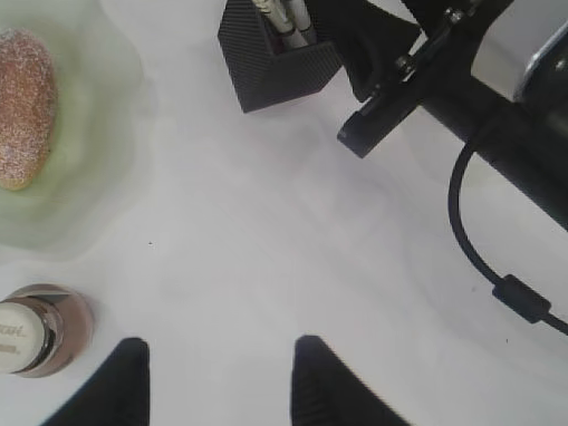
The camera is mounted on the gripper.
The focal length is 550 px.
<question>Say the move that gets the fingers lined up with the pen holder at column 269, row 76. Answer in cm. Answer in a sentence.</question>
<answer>Correction is 3.6 centimeters to the right and 3.7 centimeters up.</answer>
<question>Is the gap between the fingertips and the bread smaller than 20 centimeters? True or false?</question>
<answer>false</answer>
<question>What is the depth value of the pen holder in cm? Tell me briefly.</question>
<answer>38.2 centimeters or so.</answer>
